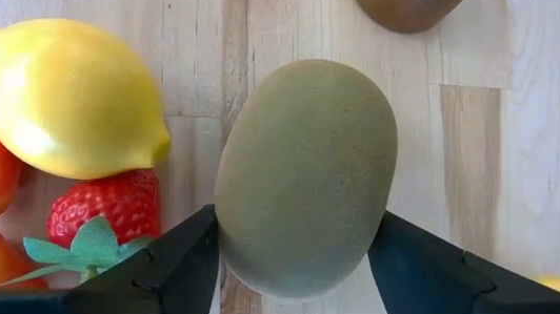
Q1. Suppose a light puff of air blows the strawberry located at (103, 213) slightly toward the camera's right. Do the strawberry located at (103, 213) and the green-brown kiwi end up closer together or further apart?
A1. closer together

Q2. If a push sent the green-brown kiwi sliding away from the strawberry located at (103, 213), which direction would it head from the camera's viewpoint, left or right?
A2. right

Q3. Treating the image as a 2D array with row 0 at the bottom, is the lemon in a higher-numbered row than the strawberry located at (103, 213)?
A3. yes

